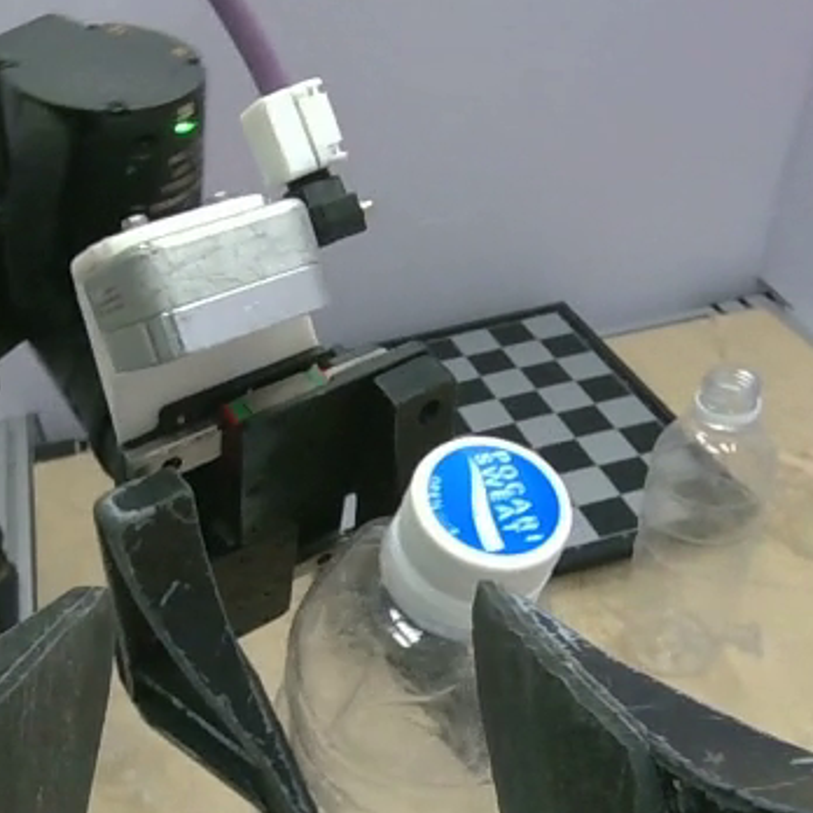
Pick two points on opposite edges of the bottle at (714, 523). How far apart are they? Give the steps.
True size ≈ 6.3 cm
Edge pixels: (640, 510), (759, 532)
Size in the image = √((759 − 640)² + (532 − 510)²) = 121 px
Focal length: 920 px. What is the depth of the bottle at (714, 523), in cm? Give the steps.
Depth = focal length × true size ÷ size in the image = 920 × 6.3 ÷ 121 = 47.9 cm
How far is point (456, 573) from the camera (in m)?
0.160
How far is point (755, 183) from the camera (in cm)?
86.6
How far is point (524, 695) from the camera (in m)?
0.116
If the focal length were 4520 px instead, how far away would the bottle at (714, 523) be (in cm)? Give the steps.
Depth = focal length × true size ÷ size in the image = 4520 × 6.3 ÷ 121 = 235.3 cm
